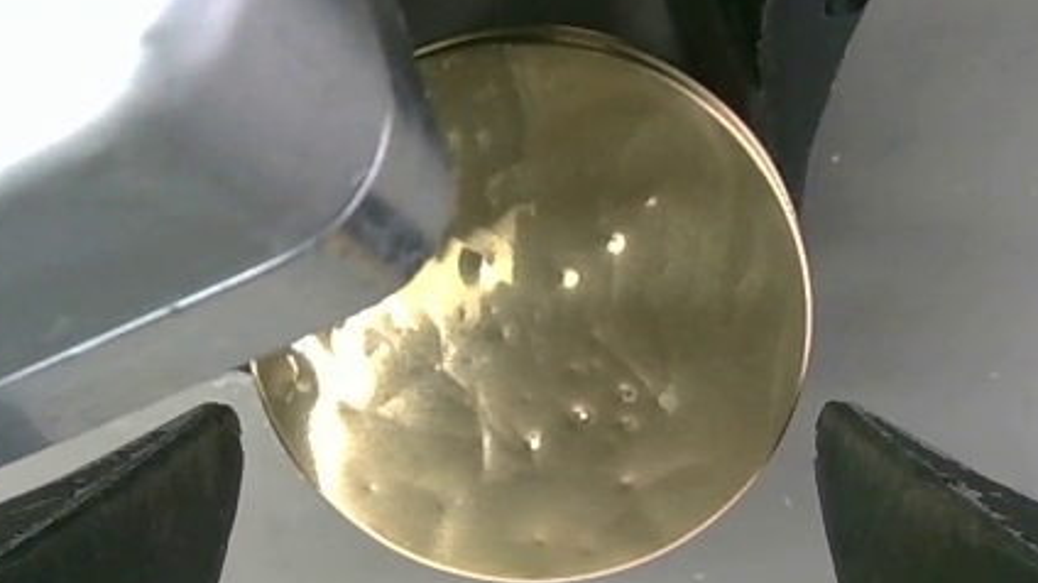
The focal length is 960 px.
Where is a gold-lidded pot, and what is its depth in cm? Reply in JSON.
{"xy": [576, 385], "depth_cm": 14.0}
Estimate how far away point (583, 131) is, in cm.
13.2
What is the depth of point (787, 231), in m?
0.133
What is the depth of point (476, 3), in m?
0.190
